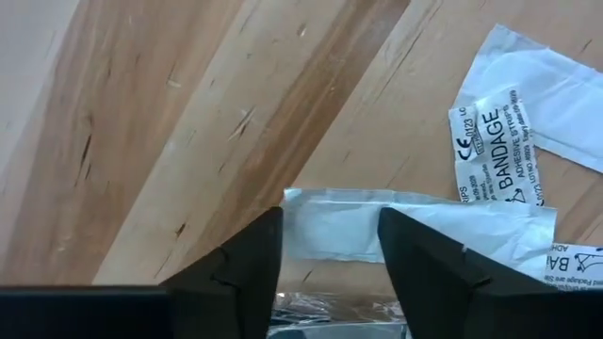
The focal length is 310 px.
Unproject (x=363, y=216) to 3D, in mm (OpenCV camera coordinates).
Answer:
(20, 15, 103)

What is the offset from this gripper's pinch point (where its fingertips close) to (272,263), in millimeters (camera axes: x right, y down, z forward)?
(-19, 7, -23)

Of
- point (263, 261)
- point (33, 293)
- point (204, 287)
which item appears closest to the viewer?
point (33, 293)

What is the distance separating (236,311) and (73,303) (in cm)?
2.9

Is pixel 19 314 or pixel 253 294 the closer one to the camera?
pixel 19 314

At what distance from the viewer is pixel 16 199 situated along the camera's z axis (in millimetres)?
119

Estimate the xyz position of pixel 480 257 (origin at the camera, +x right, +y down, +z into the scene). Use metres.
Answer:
(0.041, 0.020, 0.071)

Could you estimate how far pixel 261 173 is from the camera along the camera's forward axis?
11.3cm

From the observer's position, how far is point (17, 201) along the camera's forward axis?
0.12 metres

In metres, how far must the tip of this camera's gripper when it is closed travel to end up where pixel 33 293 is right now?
0.09

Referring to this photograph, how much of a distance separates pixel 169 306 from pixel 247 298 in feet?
0.10

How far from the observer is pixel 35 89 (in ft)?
0.35

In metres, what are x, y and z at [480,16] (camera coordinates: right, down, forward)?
(0.057, -0.050, 0.097)

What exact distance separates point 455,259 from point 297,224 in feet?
0.17

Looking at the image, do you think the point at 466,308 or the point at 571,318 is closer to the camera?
the point at 571,318

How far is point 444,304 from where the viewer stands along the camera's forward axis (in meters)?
0.07

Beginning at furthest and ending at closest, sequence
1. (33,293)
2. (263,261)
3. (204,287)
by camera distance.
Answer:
1. (263,261)
2. (204,287)
3. (33,293)

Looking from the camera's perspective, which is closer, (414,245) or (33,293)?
(33,293)

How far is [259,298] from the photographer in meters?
0.07

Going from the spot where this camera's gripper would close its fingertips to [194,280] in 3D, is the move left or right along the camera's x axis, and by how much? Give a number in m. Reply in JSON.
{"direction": "left", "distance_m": 0.031}

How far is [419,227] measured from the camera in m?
0.09

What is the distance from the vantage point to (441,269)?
0.07 m

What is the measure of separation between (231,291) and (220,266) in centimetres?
1.0

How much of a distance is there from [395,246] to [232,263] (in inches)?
1.93

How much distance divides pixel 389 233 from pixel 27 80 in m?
0.13

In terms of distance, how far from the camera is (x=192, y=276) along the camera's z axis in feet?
0.20
